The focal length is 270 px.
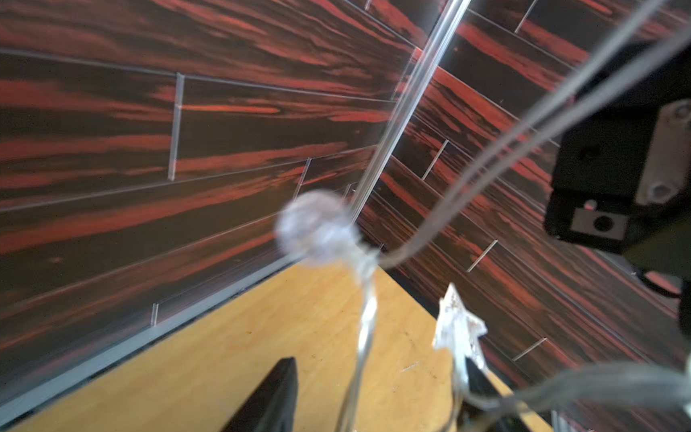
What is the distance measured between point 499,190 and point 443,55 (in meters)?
0.311

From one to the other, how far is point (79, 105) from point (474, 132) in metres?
0.624

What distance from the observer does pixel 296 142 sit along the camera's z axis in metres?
0.429

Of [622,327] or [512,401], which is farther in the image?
[622,327]

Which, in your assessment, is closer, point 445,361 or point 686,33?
point 686,33

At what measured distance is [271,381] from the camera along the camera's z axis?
0.266ft

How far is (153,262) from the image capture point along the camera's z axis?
361 mm

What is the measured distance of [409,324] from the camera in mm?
674

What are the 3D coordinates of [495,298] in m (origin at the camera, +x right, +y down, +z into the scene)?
(0.387, 0.199, 0.661)

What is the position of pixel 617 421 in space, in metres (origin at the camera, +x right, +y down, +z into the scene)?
(0.635, 0.450, 0.567)

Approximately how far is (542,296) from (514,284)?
0.060 metres

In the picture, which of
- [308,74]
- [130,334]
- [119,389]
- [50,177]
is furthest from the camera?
[130,334]

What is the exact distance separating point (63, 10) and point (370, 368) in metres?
0.585

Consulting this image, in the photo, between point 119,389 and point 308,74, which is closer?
point 308,74

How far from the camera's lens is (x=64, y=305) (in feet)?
0.996

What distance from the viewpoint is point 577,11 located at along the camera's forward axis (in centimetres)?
44.4

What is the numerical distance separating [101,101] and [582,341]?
87.4 centimetres

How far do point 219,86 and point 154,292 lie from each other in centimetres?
28.7

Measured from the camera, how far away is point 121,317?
1.249ft

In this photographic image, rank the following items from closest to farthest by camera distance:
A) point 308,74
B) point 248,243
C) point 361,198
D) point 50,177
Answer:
point 50,177 < point 308,74 < point 248,243 < point 361,198

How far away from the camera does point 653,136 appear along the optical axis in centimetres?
8.7

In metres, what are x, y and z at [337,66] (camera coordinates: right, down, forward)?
(-0.009, -0.199, 0.388)

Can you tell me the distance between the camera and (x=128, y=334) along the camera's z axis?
414mm
